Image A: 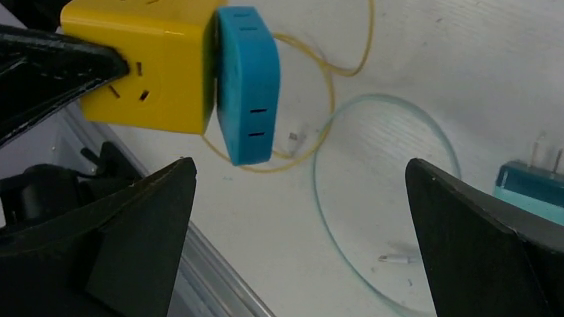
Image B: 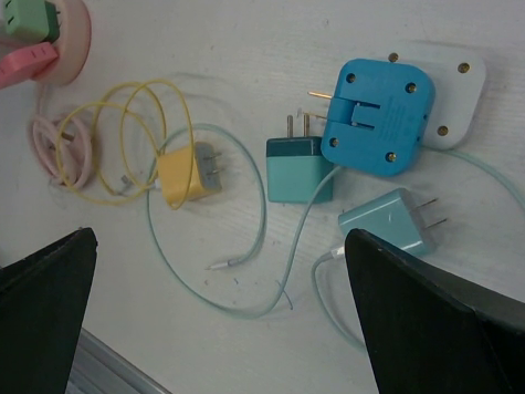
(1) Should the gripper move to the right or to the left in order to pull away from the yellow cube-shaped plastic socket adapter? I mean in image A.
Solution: right
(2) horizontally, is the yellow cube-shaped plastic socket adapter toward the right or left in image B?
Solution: left
